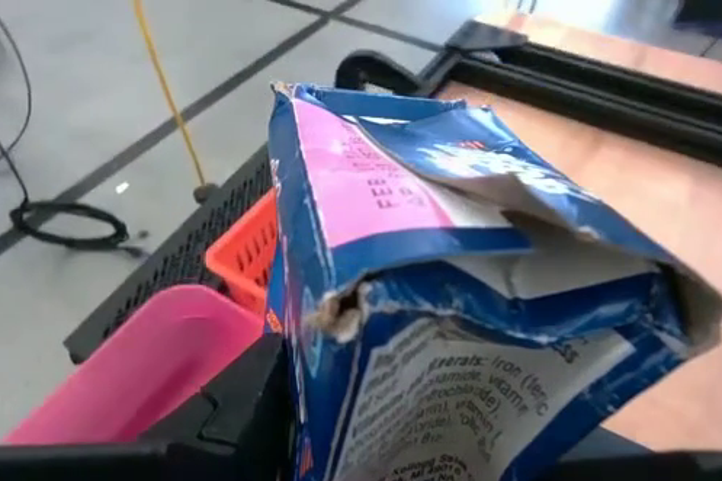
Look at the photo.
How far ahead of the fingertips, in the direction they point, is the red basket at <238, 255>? 121 mm
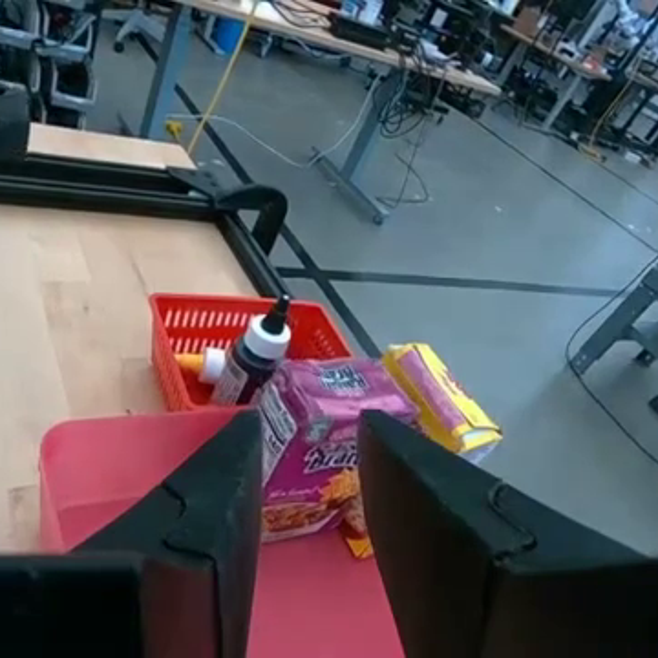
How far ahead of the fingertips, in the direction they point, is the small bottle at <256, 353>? 250 mm
